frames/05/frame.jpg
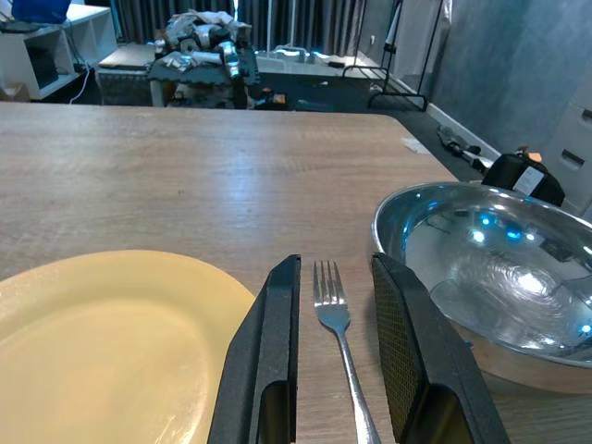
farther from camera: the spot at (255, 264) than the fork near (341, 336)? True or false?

true

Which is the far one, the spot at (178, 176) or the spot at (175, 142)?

the spot at (175, 142)

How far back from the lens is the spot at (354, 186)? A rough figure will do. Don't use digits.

forty-two centimetres

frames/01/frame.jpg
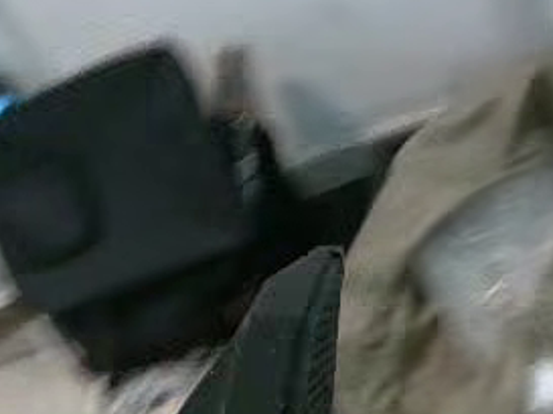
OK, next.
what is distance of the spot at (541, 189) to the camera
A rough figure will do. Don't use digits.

eighty-one centimetres

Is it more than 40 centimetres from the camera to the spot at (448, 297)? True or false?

true

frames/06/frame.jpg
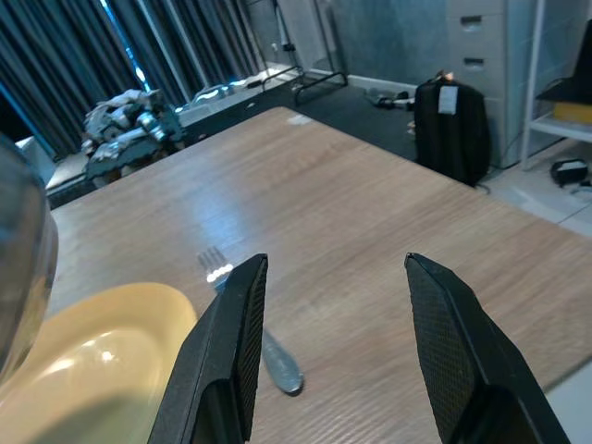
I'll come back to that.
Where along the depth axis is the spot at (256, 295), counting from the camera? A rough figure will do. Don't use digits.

nine centimetres

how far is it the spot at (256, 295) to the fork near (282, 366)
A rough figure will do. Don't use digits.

sixteen centimetres

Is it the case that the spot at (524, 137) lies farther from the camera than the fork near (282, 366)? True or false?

true

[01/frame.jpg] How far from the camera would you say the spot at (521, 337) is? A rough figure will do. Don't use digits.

sixty-eight centimetres

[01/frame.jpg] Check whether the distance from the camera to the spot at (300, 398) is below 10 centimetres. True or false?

true

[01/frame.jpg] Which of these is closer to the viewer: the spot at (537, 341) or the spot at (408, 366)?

the spot at (537, 341)

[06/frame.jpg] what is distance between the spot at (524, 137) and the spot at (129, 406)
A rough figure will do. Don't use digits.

one hundred fifty-three centimetres

